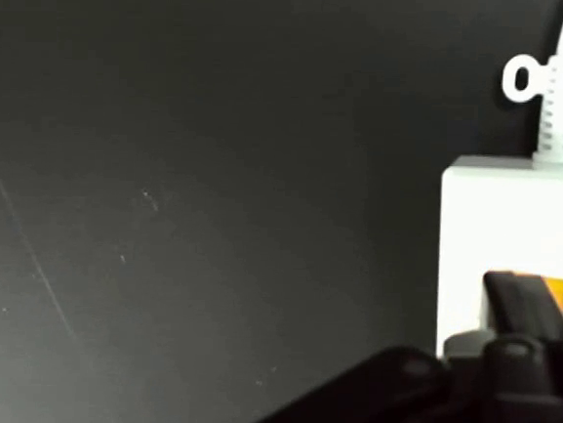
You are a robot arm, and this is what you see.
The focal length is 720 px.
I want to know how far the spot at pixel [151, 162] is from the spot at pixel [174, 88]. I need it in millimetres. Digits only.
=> 29
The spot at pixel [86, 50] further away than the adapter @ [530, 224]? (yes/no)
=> Yes
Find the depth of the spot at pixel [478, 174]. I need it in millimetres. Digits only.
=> 185
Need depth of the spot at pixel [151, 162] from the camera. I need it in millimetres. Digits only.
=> 273
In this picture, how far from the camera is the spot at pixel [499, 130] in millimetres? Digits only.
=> 219
